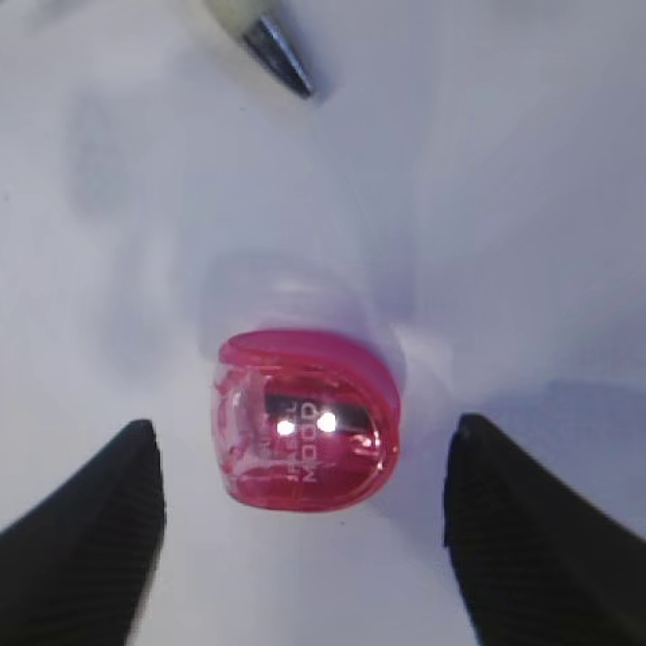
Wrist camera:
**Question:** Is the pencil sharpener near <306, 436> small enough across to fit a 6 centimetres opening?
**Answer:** yep

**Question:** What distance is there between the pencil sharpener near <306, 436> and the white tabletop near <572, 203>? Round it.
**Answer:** 7 centimetres

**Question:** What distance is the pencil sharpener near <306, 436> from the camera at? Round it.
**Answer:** 14 centimetres

